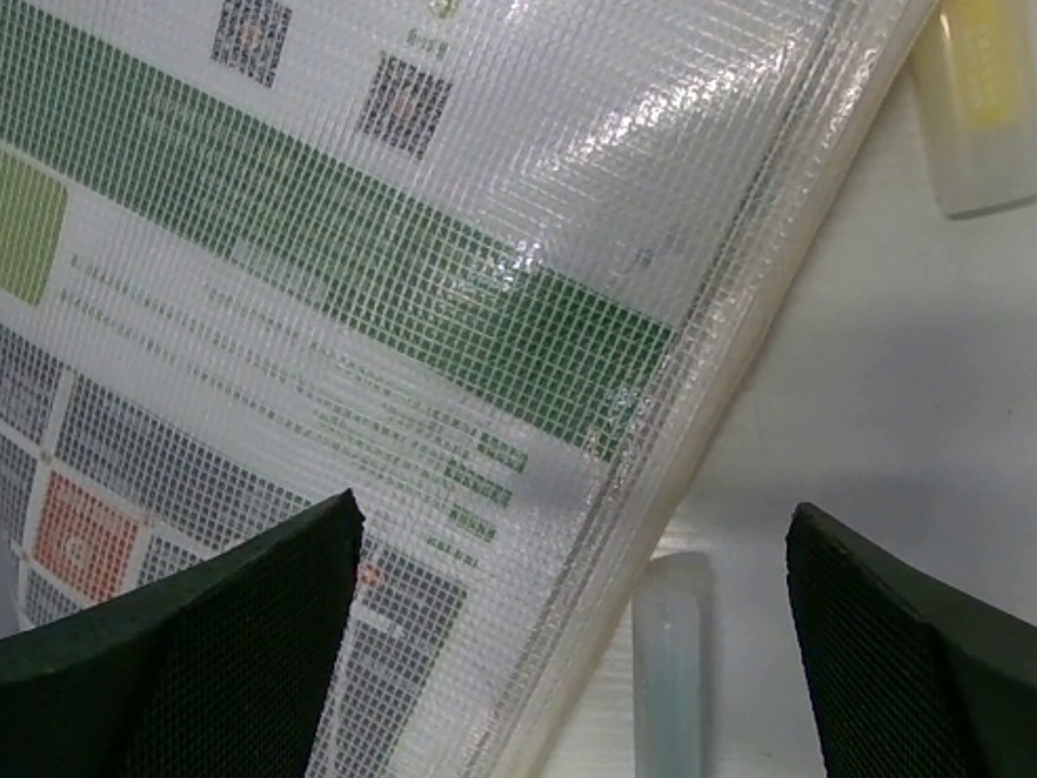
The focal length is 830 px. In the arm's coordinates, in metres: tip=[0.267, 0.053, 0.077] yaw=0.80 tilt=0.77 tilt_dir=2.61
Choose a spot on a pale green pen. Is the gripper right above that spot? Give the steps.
Pale green pen: at (672, 730)
Going straight down, the gripper lands at: (630, 457)
Offset right in the image ≈ 0.012 m
Offset up in the image ≈ -0.071 m
Image right, in the arm's axes = (cos(yaw), sin(yaw)) = (cos(0.80), sin(0.80)) = (0.697, 0.717)
Image up, in the arm's axes = (-sin(yaw), cos(yaw)) = (-0.717, 0.697)
Move = offset right × image right + offset up × image up = 0.012 × (0.697, 0.717) + (-0.071) × (-0.717, 0.697) = (0.059, -0.041) m
Target = tip + move = (0.267, 0.053) + (0.059, -0.041) = (0.326, 0.012) m
Length of the move = √(0.059² + (-0.041)²) = 0.072 m
Lined up (within 0.02 m)? 0.072 ≥ 0.02, so no
